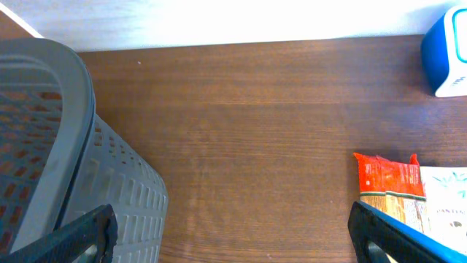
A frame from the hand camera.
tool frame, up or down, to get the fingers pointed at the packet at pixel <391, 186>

To aim directly at the packet at pixel <391, 186>, the end effector must shift, in its own frame, down.

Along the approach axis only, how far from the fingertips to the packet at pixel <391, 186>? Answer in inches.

Around 7.9 inches to go.

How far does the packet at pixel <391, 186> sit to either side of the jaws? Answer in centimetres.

22.8 centimetres to the right to line up with the packet at pixel <391, 186>.

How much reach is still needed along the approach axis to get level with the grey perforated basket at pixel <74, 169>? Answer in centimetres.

The grey perforated basket at pixel <74, 169> is 4.6 centimetres ahead.

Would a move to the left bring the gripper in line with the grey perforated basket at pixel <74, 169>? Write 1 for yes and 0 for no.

1

